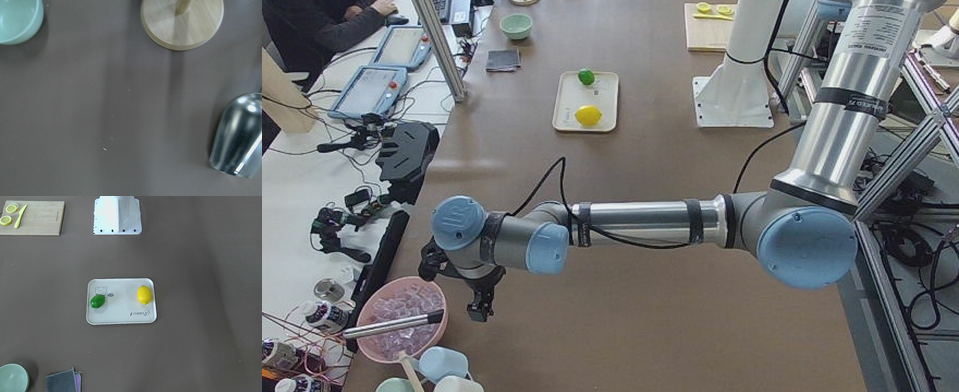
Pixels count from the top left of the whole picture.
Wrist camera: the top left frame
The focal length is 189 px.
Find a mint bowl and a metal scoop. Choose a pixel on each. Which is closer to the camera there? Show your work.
Mint bowl: at (18, 21), depth ≈ 37.5 cm
Metal scoop: at (237, 137), depth ≈ 30.5 cm
Compare the depths: 30.5 < 37.5
Answer: metal scoop
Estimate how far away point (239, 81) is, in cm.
33.7
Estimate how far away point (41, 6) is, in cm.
35.4
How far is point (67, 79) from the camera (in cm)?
36.4
